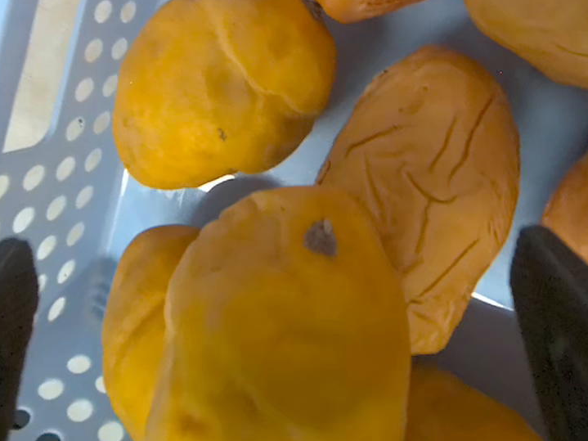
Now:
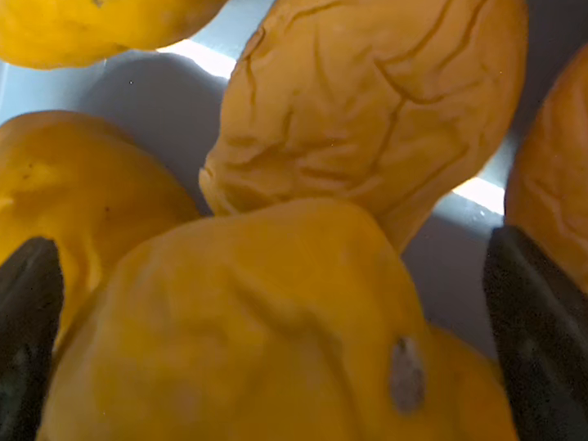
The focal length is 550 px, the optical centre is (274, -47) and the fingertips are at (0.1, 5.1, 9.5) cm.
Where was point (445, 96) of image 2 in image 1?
[457, 196]
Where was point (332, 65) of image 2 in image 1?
[378, 179]
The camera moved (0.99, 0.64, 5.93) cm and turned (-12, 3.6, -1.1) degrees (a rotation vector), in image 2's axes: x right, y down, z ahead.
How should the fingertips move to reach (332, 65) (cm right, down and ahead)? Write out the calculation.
Match in image 1: (378, 179)
Lens distortion: small, but non-square pixels can throw off triangulation
Estimated depth ≈ 10.5 cm
Right of the camera = (x − centre x) × depth / focal length = (332 − 274) × 10.5 / 550 = 1.1 cm
Down from the camera = (y − centre y) × depth / focal length = (65 − (-47)) × 10.5 / 550 = 2.1 cm
Offset = (right, down, depth) − fingertips = (1.1, 2.1, 10.5) − (0.1, 5.1, 9.5) = (1.0, -3.0, 1.0) cm
Between the fingers? no
